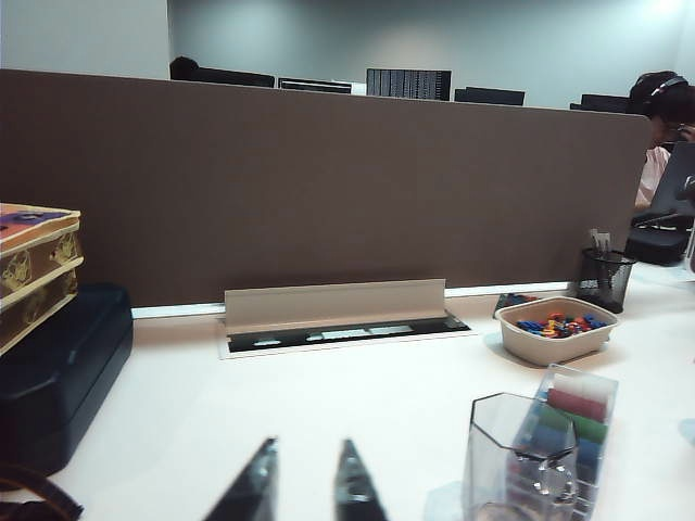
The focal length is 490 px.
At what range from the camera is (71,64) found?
1.782m

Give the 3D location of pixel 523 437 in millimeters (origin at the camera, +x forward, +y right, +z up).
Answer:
(410, 138, -146)

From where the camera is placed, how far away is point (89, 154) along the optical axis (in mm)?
657

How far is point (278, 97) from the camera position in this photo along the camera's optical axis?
704 millimetres

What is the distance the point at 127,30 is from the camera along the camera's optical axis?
6.646 feet

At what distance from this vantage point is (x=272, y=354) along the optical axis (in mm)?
666

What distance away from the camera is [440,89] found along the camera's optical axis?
4304 mm

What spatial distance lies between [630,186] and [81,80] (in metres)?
0.933

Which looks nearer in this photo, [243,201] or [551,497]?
[551,497]

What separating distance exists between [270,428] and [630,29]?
503.8cm

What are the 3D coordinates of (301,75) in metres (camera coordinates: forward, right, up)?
(4.416, -0.495, 1.667)

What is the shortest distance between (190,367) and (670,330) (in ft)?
2.499

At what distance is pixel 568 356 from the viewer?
0.692 m

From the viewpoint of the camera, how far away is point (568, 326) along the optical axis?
2.483 ft

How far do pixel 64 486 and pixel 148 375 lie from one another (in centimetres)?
18.8

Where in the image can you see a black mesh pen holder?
[603,278]

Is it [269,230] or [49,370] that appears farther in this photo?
[269,230]

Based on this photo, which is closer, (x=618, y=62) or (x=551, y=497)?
(x=551, y=497)
